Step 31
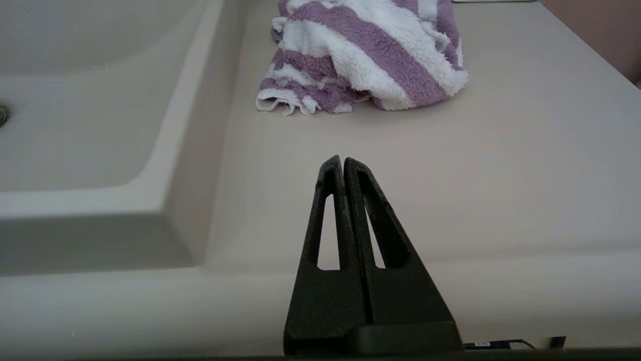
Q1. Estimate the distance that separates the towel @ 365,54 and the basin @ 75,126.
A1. Roughly 32.5 cm

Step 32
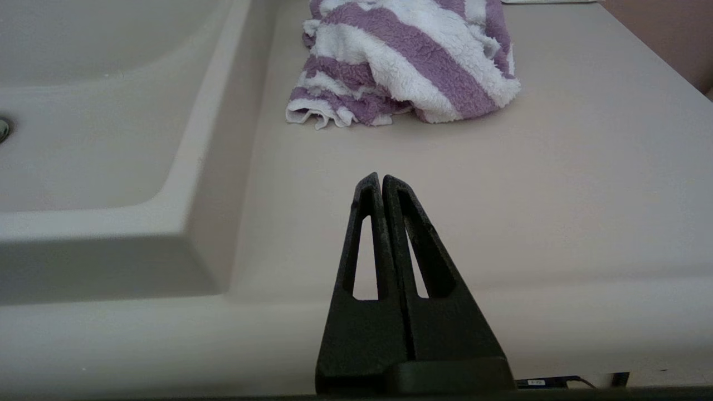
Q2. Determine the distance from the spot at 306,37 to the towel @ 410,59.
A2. Roughly 16.3 cm

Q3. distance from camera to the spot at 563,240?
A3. Roughly 21.9 cm

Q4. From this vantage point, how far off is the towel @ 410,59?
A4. Roughly 23.9 cm

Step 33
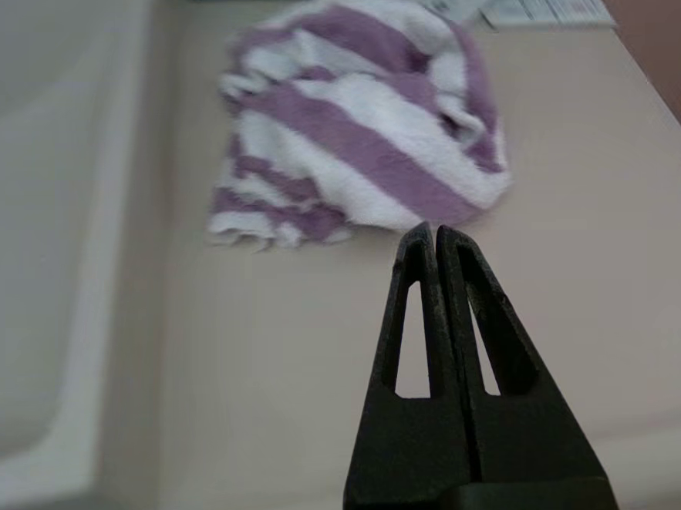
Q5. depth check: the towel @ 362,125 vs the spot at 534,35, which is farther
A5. The spot at 534,35

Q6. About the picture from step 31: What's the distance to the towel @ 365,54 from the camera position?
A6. Roughly 23.7 cm

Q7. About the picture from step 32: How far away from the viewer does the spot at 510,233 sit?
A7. Roughly 22.2 cm

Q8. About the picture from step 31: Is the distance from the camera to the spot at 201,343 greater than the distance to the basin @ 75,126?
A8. No

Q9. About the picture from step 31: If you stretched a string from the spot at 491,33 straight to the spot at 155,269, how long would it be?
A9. Roughly 40.9 cm

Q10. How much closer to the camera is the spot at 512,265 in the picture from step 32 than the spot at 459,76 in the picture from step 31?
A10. 6.4 cm

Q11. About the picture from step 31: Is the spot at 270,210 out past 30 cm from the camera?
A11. No

